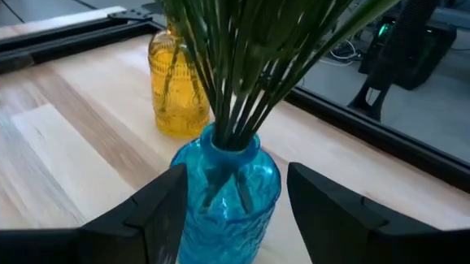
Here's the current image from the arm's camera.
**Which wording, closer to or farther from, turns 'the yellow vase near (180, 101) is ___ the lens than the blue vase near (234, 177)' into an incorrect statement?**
Closer to.

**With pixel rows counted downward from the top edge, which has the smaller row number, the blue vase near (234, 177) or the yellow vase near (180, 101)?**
The yellow vase.

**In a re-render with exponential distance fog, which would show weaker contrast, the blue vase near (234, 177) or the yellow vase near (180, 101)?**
The yellow vase.

